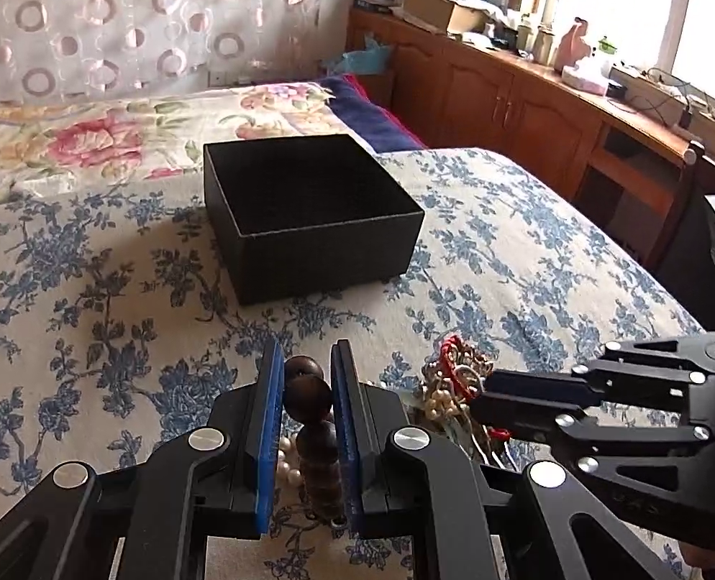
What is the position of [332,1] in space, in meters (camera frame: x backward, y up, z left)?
(-1.935, 1.480, 0.094)

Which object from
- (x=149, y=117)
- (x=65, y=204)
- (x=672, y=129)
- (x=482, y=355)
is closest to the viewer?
(x=482, y=355)

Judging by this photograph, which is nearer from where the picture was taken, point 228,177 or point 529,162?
point 228,177

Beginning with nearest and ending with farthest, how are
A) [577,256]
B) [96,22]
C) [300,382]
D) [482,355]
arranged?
[300,382], [482,355], [577,256], [96,22]

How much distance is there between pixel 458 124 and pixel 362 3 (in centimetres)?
96.0

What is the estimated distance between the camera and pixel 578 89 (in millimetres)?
1253

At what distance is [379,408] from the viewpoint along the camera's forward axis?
0.307 ft

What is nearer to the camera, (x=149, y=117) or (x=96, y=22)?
(x=149, y=117)

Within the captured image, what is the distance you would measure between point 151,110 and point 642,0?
1906 millimetres

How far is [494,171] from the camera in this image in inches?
19.85

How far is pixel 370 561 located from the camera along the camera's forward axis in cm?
17.8

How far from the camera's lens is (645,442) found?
14.0 centimetres

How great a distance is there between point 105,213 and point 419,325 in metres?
0.267

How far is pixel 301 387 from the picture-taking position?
11.1 centimetres

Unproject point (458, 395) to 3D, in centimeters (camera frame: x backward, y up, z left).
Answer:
(-22.1, -5.5, -5.3)

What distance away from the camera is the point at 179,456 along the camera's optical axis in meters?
0.071

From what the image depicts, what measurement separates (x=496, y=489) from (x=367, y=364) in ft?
0.624

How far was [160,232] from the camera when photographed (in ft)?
1.047

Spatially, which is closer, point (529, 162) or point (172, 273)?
point (172, 273)

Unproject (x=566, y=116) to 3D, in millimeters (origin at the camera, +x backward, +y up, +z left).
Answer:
(-1256, 545, -702)

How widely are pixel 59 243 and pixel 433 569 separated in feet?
1.128

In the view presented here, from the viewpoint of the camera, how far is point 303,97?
1373 millimetres

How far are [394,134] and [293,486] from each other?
1191mm
